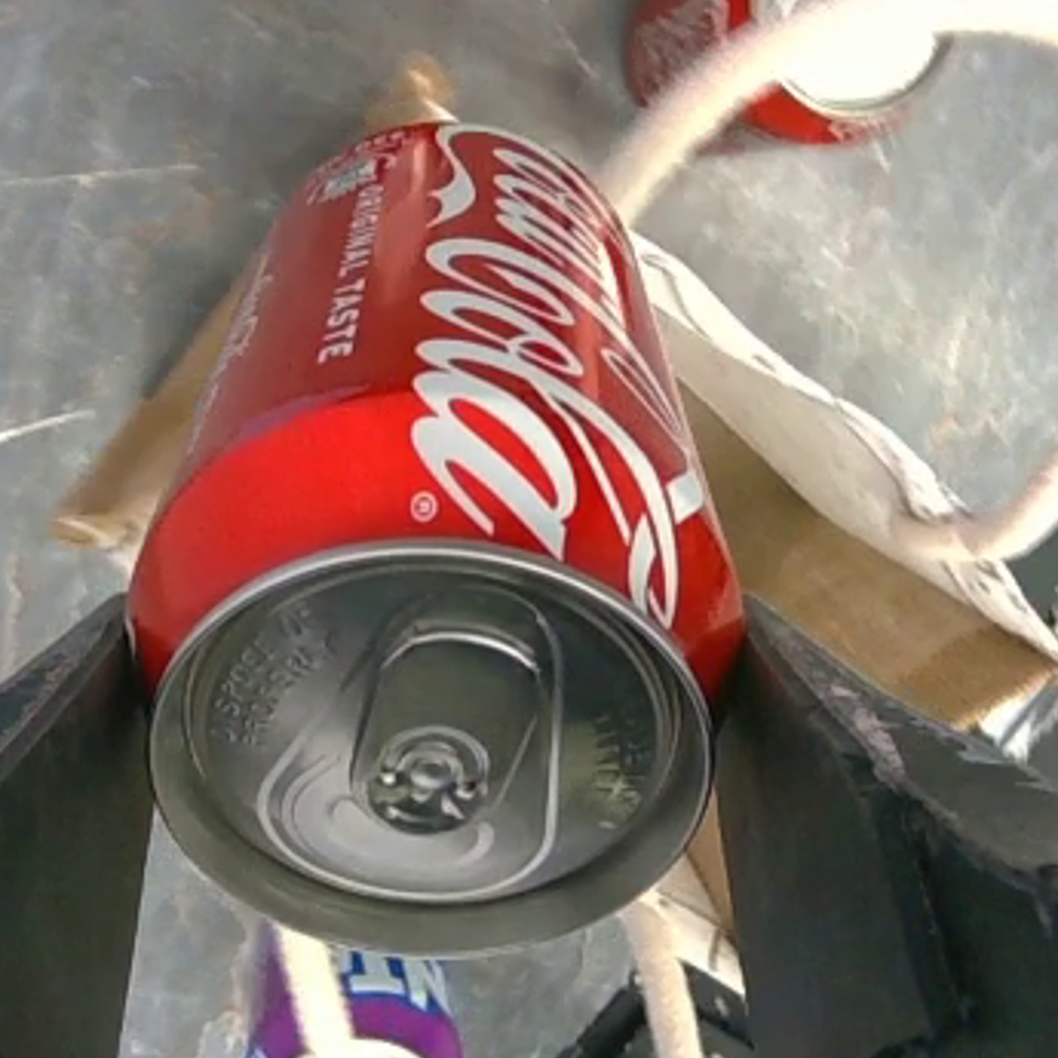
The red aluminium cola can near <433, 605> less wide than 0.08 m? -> yes
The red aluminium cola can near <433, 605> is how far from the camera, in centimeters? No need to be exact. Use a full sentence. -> Along the camera's viewing axis, the red aluminium cola can near <433, 605> is 11 cm out.
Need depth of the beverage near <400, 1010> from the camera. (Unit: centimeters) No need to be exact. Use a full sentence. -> The depth of the beverage near <400, 1010> is 34 cm.
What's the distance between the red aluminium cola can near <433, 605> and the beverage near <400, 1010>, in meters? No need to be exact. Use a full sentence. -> Going straight from the red aluminium cola can near <433, 605> to the beverage near <400, 1010> covers 0.28 m.
